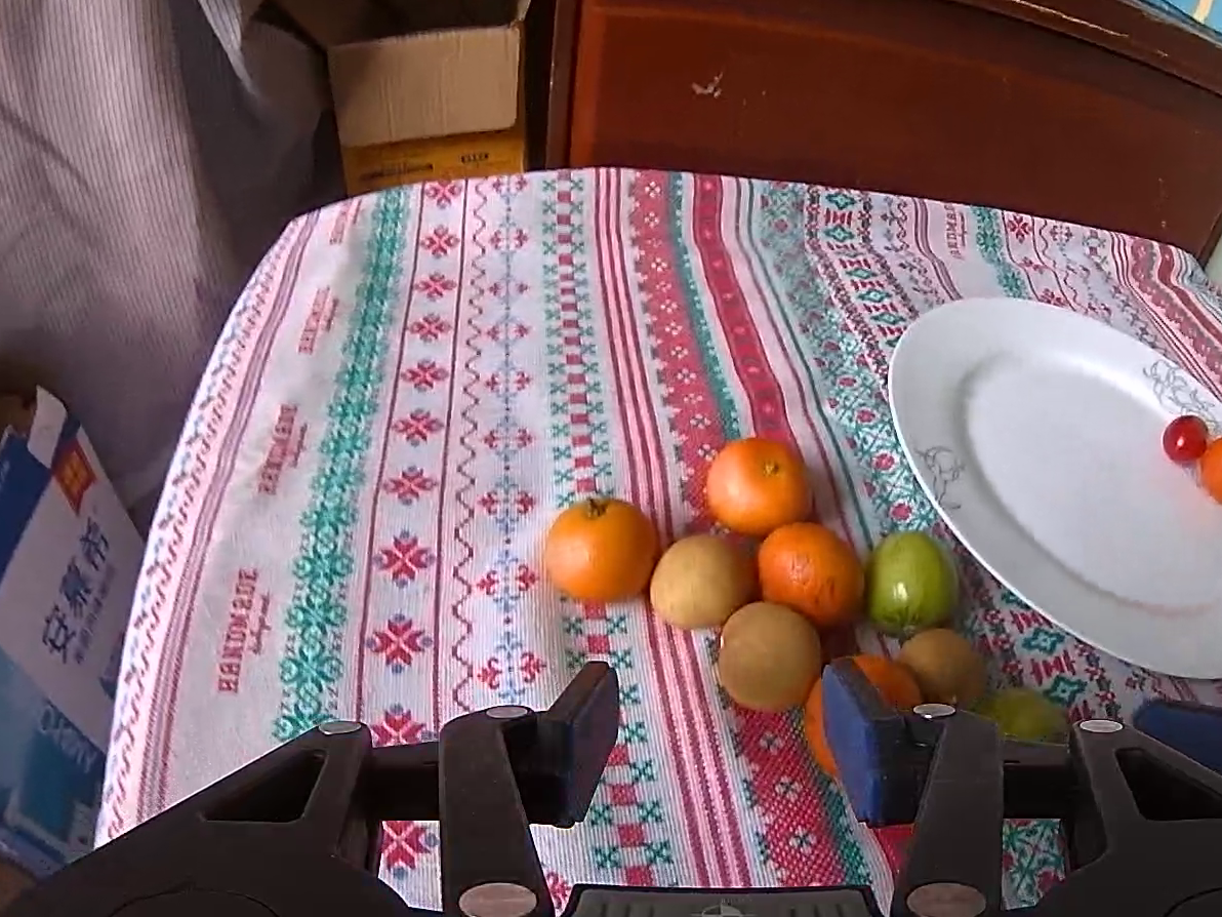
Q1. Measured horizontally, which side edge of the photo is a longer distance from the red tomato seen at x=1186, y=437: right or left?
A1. left

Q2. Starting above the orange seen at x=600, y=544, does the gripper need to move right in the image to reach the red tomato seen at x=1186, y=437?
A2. yes

